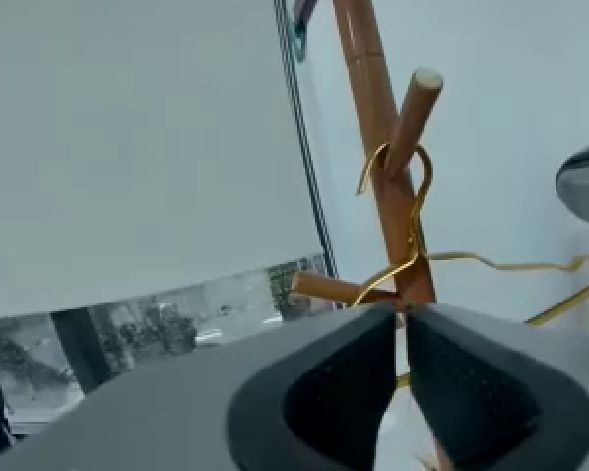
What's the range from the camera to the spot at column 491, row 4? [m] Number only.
0.729

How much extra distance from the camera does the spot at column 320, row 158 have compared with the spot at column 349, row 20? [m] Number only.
0.695

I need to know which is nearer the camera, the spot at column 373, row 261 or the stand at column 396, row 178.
stand at column 396, row 178

